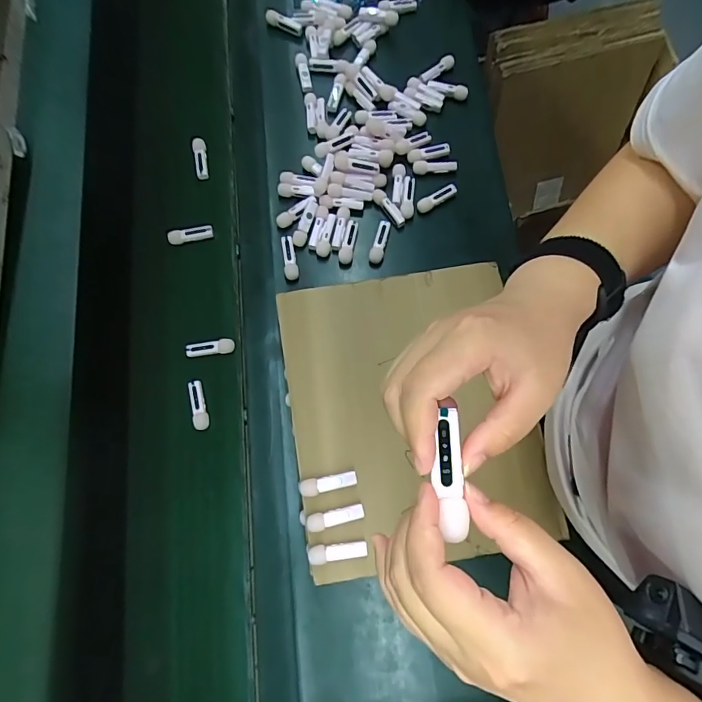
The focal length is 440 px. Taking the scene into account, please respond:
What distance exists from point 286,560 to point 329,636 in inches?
3.86

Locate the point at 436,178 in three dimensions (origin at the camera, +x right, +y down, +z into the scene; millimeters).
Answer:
(129, -262, 669)

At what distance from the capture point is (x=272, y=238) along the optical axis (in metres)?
0.642

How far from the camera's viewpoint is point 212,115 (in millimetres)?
733

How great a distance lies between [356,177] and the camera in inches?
25.86

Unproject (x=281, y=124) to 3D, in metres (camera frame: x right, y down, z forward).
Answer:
(-0.113, -0.366, 0.714)

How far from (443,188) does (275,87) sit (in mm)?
337

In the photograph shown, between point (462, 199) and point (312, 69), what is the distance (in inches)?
13.15

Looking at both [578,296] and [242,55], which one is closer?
[578,296]

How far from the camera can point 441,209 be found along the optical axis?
2.171 feet

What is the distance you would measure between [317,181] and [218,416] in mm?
363

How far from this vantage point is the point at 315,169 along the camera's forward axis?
667 mm

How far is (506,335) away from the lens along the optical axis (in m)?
0.220

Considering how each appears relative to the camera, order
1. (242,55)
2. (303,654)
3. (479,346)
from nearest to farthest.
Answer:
(479,346) < (303,654) < (242,55)

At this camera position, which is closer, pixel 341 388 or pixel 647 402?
pixel 647 402

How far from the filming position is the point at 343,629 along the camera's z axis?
1.716ft

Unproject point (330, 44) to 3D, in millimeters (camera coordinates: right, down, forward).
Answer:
(-34, -510, 735)

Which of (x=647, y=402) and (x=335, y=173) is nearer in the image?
(x=647, y=402)

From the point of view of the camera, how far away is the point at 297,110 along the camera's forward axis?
0.726 meters

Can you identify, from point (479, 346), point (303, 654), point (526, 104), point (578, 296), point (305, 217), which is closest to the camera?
point (479, 346)

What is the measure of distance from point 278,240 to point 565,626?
56.8 cm

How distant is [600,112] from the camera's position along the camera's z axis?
87.3 centimetres

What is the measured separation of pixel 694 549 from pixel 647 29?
911mm
